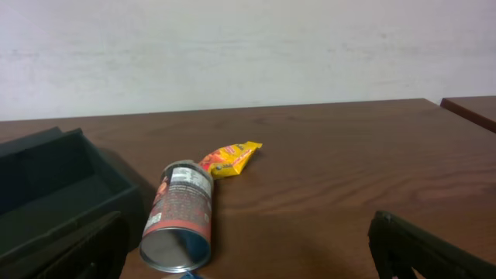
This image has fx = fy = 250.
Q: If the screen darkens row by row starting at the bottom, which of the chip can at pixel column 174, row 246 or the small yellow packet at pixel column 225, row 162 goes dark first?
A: the chip can
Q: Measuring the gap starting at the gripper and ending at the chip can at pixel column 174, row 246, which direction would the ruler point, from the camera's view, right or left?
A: left
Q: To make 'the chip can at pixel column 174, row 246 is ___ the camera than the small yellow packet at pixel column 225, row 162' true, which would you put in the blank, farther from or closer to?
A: closer to
